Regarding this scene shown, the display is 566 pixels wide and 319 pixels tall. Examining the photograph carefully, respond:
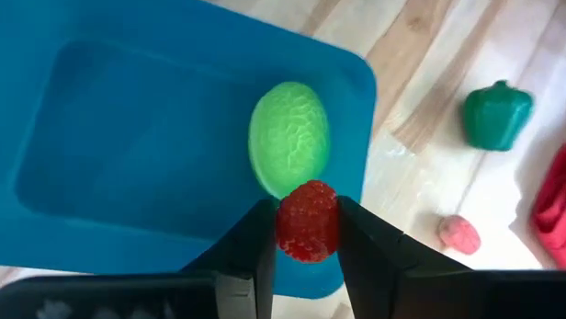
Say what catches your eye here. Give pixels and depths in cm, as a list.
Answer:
- green pepper (496,113): 23.0 cm
- small red berry (307,220): 9.5 cm

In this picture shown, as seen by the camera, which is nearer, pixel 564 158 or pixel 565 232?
pixel 565 232

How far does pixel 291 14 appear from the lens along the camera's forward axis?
22.3 centimetres

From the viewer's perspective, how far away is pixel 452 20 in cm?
27.1

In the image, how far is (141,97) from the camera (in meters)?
0.186

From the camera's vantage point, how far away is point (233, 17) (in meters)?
0.141

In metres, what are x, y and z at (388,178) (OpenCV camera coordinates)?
(0.083, 0.015, 0.236)

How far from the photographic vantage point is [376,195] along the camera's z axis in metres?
0.231

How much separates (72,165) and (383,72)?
22.9cm

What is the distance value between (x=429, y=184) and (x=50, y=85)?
0.897 feet

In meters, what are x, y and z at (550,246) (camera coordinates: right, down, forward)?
(0.239, 0.078, 0.265)

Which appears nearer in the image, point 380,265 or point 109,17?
point 380,265

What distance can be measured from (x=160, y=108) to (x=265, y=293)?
0.152m

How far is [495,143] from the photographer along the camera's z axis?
0.785 ft

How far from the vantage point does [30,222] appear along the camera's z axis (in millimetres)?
162

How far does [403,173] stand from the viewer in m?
0.240

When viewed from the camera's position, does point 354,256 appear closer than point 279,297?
Yes
